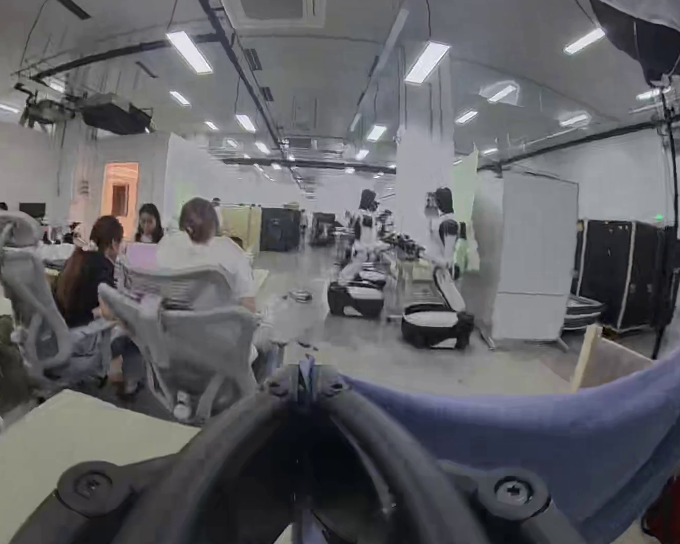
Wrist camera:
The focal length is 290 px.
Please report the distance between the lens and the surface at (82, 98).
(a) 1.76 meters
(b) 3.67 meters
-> b
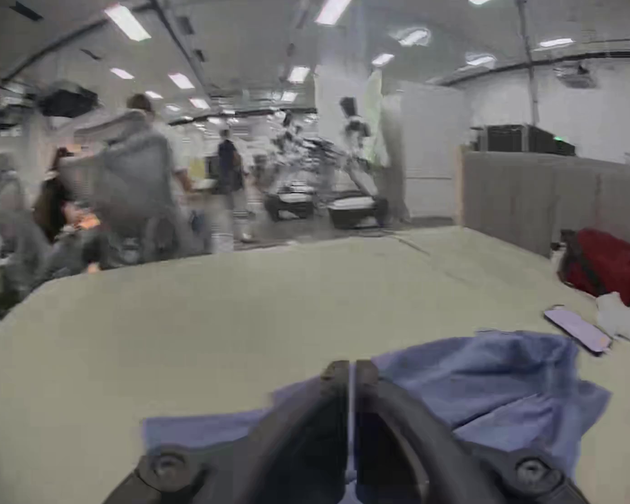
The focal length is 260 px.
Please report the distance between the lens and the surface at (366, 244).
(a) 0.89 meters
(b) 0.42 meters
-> a
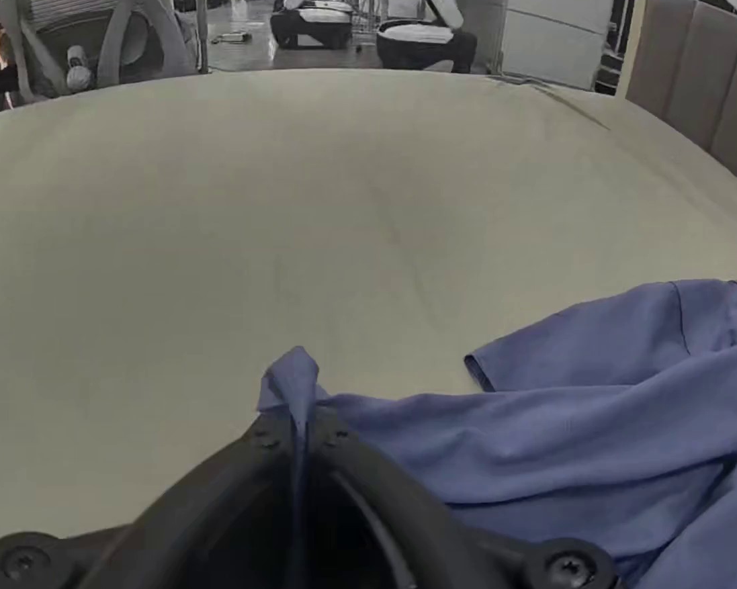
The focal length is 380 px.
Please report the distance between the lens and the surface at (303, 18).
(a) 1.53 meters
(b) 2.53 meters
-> b
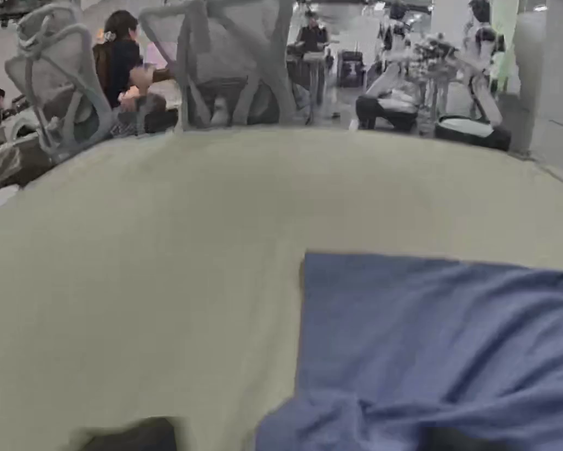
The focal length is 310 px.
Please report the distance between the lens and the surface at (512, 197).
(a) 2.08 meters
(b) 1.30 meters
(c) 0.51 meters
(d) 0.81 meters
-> c
